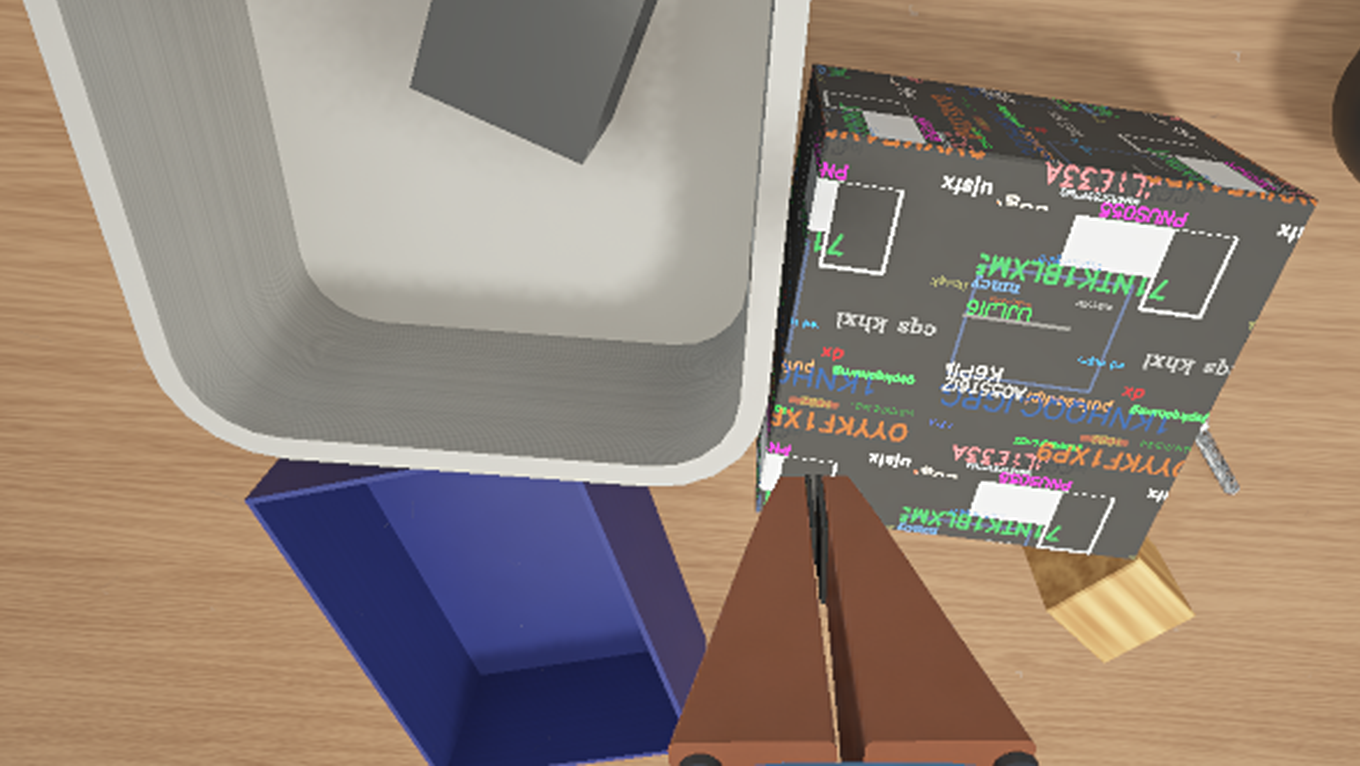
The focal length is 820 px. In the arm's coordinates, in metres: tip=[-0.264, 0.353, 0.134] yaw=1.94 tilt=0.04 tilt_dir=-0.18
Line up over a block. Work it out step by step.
Block: at (537, 33)
Spot straight below the gripper: (802, 361)
Offset right in the picture ~ -0.063 m
Offset up in the picture ~ 0.075 m
Picture right, in the arm's axes = (cos(yaw), sin(yaw)) = (cos(1.94), sin(1.94)) = (-0.361, 0.933)
Picture up, in the arm's axes = (-sin(yaw), cos(yaw)) = (-0.933, -0.361)
Move = offset right * picture right + offset up * picture up = -0.063 * (-0.361, 0.933) + 0.075 * (-0.933, -0.361) = (-0.047, -0.086) m
Target = tip + move = (-0.264, 0.353) + (-0.047, -0.086) = (-0.311, 0.267) m
Length of the move = sqrt((-0.047)**2 + (-0.086)**2) = 0.098 m
Lined up before the move (within 0.02 m)? 0.098 >= 0.02, so no
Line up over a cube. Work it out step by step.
Cube: at (1109, 595)
Spot straight below the gripper: (802, 361)
Offset right in the picture ~ 0.112 m
Offset up in the picture ~ -0.120 m
Picture right, in the arm's axes = (cos(yaw), sin(yaw)) = (cos(1.94), sin(1.94)) = (-0.361, 0.933)
Picture up, in the arm's axes = (-sin(yaw), cos(yaw)) = (-0.933, -0.361)
Move = offset right * picture right + offset up * picture up = 0.112 * (-0.361, 0.933) + (-0.120) * (-0.933, -0.361) = (0.072, 0.148) m
Target = tip + move = (-0.264, 0.353) + (0.072, 0.148) = (-0.192, 0.501) m
Length of the move = sqrt(0.072**2 + 0.148**2) = 0.165 m
Lined up before the move (within 0.02 m)? 0.165 >= 0.02, so no
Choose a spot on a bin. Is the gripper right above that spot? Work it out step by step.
Bin: at (422, 221)
Spot straight below the gripper: (802, 361)
Offset right in the picture ~ -0.121 m
Offset up in the picture ~ 0.011 m
Picture right, in the arm's axes = (cos(yaw), sin(yaw)) = (cos(1.94), sin(1.94)) = (-0.361, 0.933)
Picture up, in the arm's axes = (-sin(yaw), cos(yaw)) = (-0.933, -0.361)
Move = offset right * picture right + offset up * picture up = -0.121 * (-0.361, 0.933) + 0.011 * (-0.933, -0.361) = (0.033, -0.117) m
Target = tip + move = (-0.264, 0.353) + (0.033, -0.117) = (-0.231, 0.236) m
Length of the move = sqrt(0.033**2 + (-0.117)**2) = 0.122 m
Lined up (within 0.02 m)? 0.122 >= 0.02, so no
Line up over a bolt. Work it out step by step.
Bolt: at (1215, 459)
Spot straight below the gripper: (802, 361)
Offset right in the picture ~ 0.154 m
Offset up in the picture ~ -0.082 m
Picture right, in the arm's axes = (cos(yaw), sin(yaw)) = (cos(1.94), sin(1.94)) = (-0.361, 0.933)
Picture up, in the arm's axes = (-sin(yaw), cos(yaw)) = (-0.933, -0.361)
Move = offset right * picture right + offset up * picture up = 0.154 * (-0.361, 0.933) + (-0.082) * (-0.933, -0.361) = (0.021, 0.173) m
Target = tip + move = (-0.264, 0.353) + (0.021, 0.173) = (-0.243, 0.526) m
Length of the move = sqrt(0.021**2 + 0.173**2) = 0.174 m
Lined up before the move (within 0.02 m)? 0.174 >= 0.02, so no
